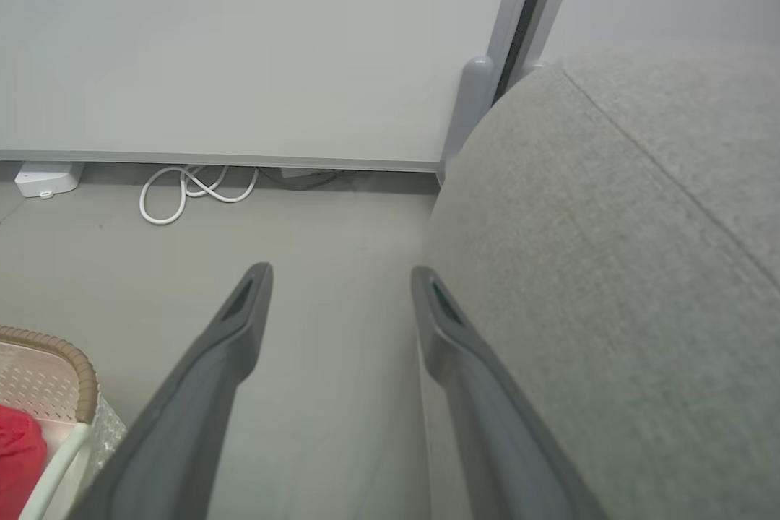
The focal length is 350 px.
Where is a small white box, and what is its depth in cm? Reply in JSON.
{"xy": [48, 177], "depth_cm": 60.4}
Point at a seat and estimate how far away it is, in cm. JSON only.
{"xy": [607, 253], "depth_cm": 11.4}
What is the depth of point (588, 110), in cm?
15.4
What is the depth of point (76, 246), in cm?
53.3
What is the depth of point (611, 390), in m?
0.098
